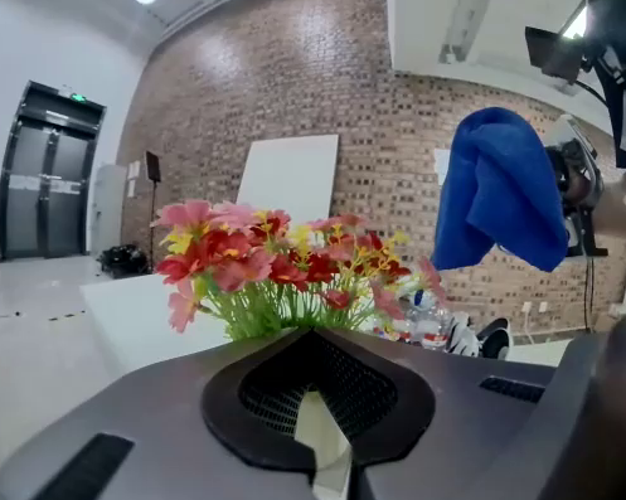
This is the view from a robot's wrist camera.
the brick-walled at pixel (280, 64) depth estimate - 5.3 ft
the spot at pixel (140, 258) depth estimate - 7.7 ft
the spot at pixel (130, 252) depth estimate - 7.5 ft
the spot at pixel (217, 187) depth estimate - 6.4 ft
